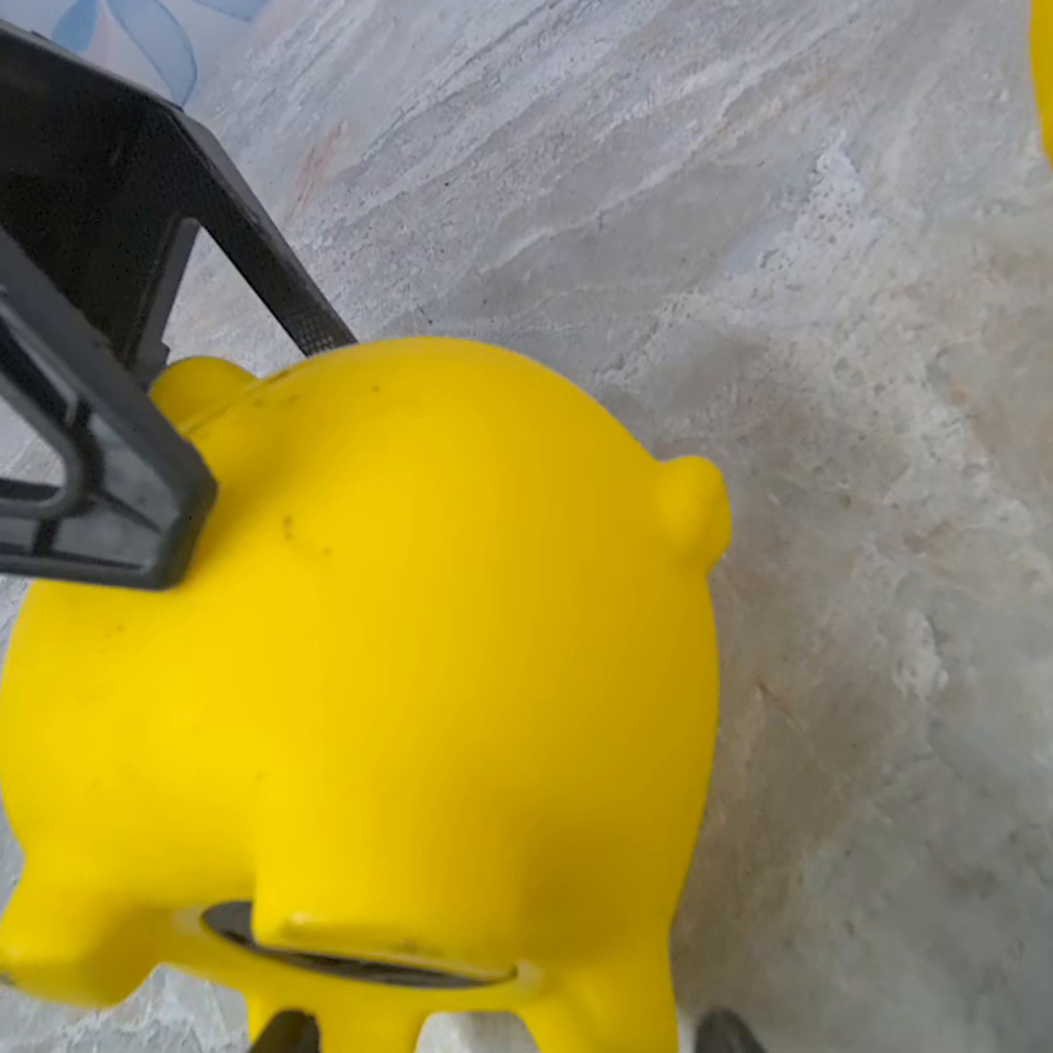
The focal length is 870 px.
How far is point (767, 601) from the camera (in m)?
0.173
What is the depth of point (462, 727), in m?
0.096
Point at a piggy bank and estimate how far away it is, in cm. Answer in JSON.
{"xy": [355, 768], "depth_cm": 9.2}
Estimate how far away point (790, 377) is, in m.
0.192
